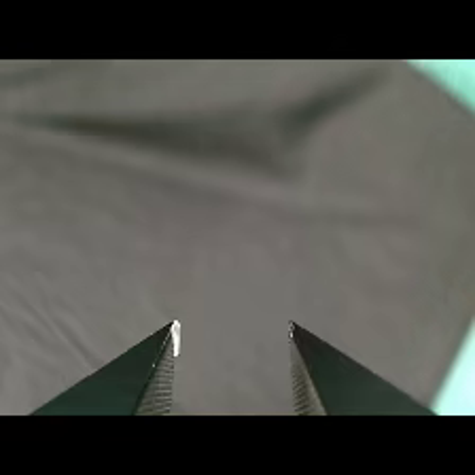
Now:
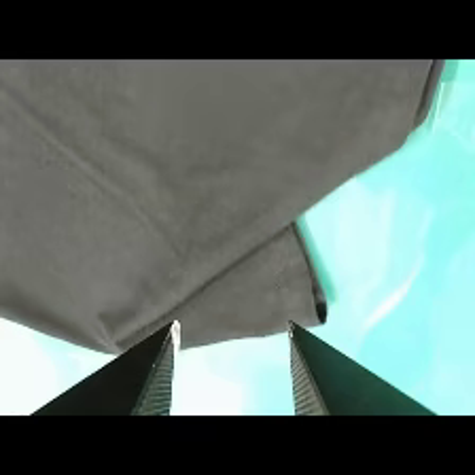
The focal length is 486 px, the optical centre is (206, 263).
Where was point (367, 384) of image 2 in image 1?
on the gripper
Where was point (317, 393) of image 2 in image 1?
on the gripper
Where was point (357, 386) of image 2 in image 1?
on the gripper
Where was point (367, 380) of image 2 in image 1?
on the gripper
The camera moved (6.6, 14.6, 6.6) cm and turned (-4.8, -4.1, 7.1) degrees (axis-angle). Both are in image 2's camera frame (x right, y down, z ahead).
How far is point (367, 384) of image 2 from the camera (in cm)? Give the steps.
Same point in image 1: it moves with the camera, so can't triangulate
Estimated depth ≈ 11.4 cm
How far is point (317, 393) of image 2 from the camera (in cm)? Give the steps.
Same point in image 1: it moves with the camera, so can't triangulate
Estimated depth ≈ 12.6 cm
